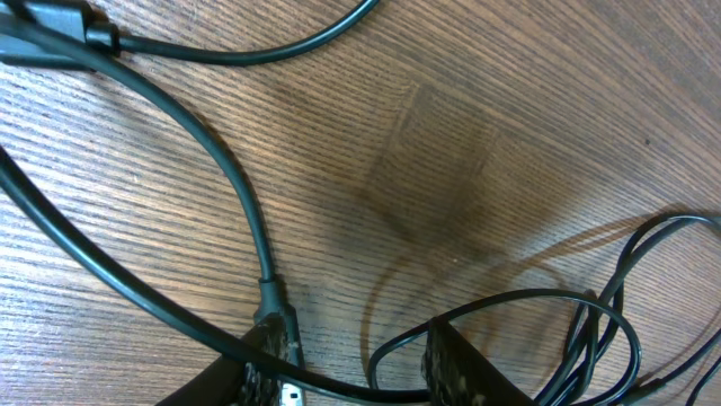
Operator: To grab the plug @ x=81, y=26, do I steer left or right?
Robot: Left.
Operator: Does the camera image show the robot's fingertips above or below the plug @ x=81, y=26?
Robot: Below.
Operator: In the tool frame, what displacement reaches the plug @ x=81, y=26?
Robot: Left: 63 millimetres / up: 72 millimetres / forward: 21 millimetres.
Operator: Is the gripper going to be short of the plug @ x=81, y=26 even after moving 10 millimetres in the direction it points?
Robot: Yes.
